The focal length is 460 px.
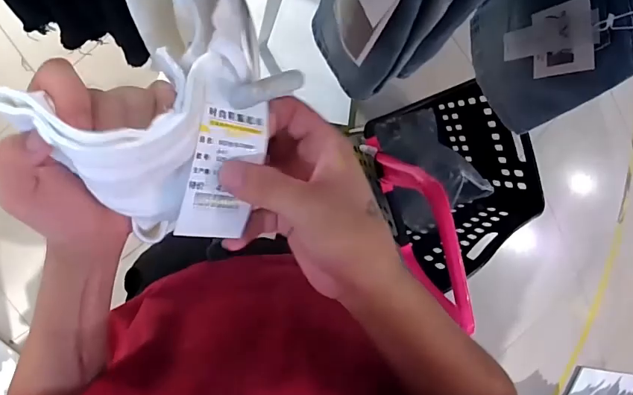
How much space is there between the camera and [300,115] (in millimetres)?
272

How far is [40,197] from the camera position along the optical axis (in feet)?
0.661

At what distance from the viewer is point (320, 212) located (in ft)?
0.822

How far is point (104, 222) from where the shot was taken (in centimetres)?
23.9

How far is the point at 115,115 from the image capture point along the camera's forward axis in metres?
0.202

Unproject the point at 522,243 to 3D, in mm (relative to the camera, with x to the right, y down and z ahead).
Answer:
(834, 176, 1682)

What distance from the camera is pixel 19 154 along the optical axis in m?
0.177

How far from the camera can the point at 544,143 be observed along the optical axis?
1.690 m

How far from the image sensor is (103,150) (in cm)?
17.8

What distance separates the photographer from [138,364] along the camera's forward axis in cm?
32.5
